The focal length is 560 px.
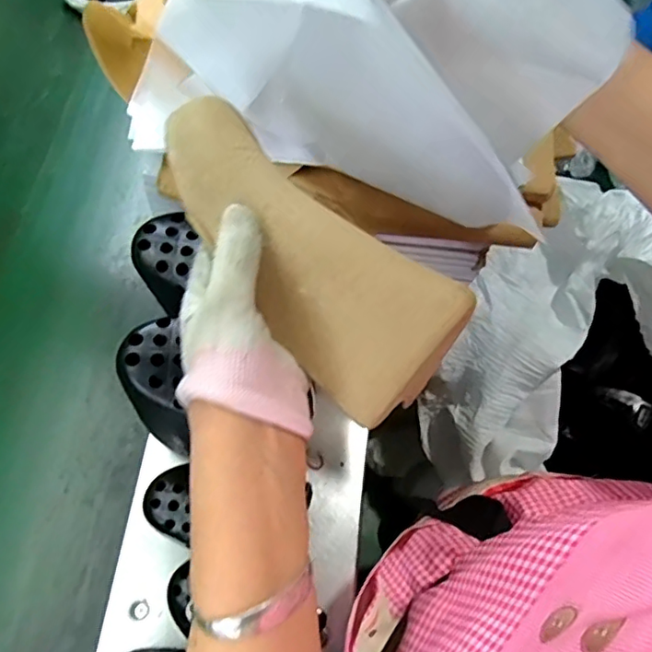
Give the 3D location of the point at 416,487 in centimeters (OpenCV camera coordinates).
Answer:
(18.1, 32.2, 111.6)

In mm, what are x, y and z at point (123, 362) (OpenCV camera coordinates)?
(-156, 28, 433)

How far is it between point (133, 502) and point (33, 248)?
38.2cm

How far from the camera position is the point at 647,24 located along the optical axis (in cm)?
156.2

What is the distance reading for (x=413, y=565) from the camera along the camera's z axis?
400 millimetres

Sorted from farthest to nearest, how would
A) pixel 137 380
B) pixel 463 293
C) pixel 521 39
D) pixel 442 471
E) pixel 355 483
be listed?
pixel 442 471, pixel 355 483, pixel 137 380, pixel 521 39, pixel 463 293

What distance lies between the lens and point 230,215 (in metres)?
0.29

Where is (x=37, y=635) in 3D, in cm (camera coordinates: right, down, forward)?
(-28.8, 30.9, 55.7)

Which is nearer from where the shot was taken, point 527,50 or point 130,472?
point 527,50

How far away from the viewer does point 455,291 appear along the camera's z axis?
28.5 cm

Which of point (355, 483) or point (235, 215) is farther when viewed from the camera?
point (355, 483)

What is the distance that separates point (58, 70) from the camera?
83.1cm

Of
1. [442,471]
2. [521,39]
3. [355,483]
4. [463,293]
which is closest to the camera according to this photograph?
[463,293]

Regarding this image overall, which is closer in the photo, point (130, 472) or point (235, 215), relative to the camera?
point (235, 215)

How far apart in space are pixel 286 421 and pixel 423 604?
141 millimetres

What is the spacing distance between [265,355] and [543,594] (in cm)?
15.6

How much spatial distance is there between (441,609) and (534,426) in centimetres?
60.2

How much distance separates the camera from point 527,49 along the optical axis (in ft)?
1.04

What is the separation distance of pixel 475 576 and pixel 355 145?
282mm

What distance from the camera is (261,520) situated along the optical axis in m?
0.25

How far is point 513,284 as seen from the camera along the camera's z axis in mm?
841

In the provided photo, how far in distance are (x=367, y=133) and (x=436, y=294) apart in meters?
0.14

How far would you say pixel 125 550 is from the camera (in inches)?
22.19
